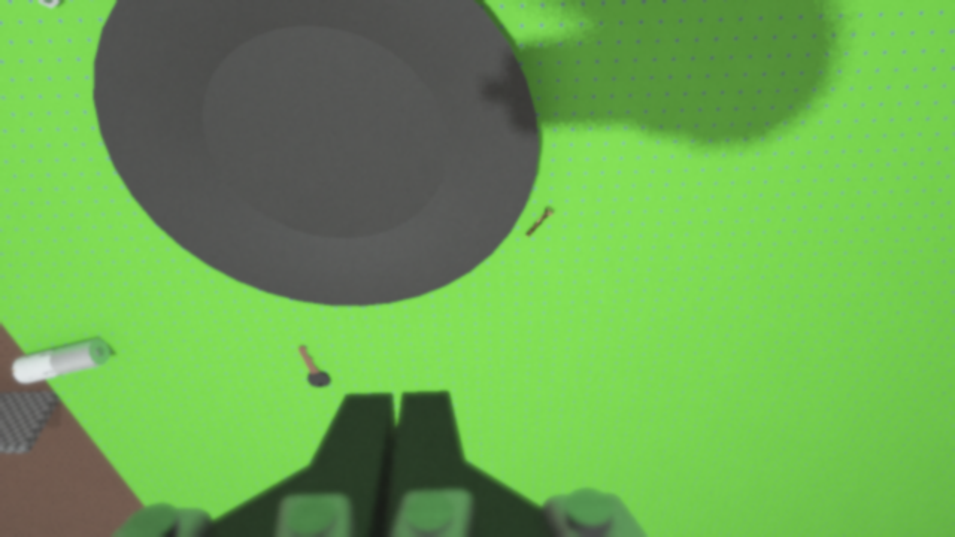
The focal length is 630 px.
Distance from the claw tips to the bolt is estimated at 33.4 cm.
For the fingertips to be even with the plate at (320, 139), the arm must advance 30.2 cm.
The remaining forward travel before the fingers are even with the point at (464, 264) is 31.6 cm.
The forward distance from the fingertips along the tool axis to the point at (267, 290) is 32.3 cm.
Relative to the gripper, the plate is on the left.
